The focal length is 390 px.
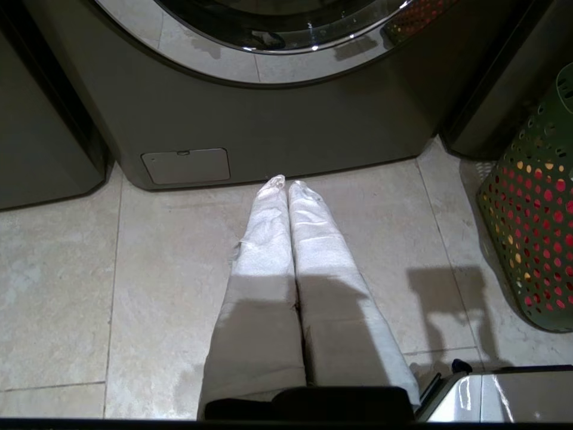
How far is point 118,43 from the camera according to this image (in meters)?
0.502

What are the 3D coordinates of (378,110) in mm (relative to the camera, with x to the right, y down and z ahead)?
(168, -194, 736)

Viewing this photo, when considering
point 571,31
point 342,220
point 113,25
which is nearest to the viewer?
point 113,25

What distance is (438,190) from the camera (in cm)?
90.4

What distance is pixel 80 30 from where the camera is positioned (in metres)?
0.476

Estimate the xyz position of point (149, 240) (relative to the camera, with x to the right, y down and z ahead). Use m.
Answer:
(-0.306, 0.057, 0.843)

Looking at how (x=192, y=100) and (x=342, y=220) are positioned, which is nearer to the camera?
(x=192, y=100)

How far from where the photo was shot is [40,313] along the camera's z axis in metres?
0.769

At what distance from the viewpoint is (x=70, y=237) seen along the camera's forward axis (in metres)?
0.840

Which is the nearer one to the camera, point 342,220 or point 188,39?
point 188,39

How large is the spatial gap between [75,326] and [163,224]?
28.0cm

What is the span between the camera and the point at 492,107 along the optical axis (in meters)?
0.782

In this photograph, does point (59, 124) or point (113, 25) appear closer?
point (113, 25)

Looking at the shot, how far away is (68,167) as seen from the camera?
75.3 centimetres

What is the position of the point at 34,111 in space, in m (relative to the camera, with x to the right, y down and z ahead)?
(-0.419, -0.173, 0.610)

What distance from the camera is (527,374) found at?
1.641 feet

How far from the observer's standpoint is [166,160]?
0.773 metres

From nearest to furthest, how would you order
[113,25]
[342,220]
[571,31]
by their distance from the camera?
[113,25] → [571,31] → [342,220]

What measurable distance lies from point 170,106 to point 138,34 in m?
0.153

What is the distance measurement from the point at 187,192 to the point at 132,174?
13.6cm

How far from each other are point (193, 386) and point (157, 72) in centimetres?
55.2

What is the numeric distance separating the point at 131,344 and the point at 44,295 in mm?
226

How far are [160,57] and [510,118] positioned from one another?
68.2 cm
